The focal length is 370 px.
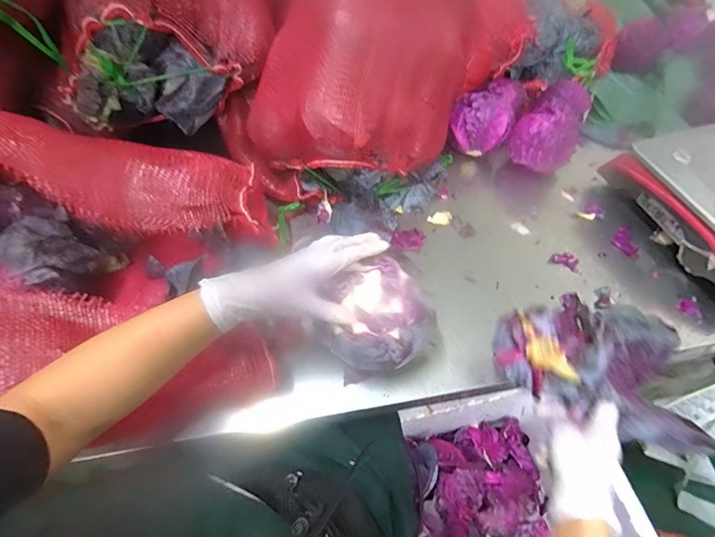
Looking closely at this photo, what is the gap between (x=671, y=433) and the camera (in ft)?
1.475

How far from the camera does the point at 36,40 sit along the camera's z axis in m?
0.493

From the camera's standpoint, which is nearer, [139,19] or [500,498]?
[139,19]

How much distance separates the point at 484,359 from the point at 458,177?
1.320 feet

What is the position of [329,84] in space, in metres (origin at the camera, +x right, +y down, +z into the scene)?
(-0.039, -0.258, 0.525)

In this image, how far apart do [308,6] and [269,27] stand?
0.101m

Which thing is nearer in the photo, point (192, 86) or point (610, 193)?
point (192, 86)

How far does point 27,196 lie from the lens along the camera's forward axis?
0.557 meters

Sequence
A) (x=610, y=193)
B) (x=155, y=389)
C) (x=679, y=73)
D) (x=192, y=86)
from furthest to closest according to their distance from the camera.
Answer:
(x=679, y=73) → (x=610, y=193) → (x=192, y=86) → (x=155, y=389)

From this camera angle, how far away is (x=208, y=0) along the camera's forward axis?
0.583 meters

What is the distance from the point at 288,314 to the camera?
399mm

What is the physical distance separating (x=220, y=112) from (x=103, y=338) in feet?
1.619

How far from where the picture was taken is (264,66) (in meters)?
0.637

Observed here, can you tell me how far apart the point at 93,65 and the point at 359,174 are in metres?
0.424

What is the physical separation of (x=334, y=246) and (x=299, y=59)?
0.328 metres

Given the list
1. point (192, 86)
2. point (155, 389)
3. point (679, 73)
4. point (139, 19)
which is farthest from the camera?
point (679, 73)

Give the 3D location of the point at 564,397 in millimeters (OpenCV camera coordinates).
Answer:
(238, 148, 430)

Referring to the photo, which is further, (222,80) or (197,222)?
(222,80)

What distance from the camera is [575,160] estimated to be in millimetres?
783

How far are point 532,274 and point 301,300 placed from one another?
40.6 cm

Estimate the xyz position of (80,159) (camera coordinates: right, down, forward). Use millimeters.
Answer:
(-373, -146, 502)

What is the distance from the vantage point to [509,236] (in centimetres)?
65.9

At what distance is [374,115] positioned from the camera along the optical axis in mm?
566
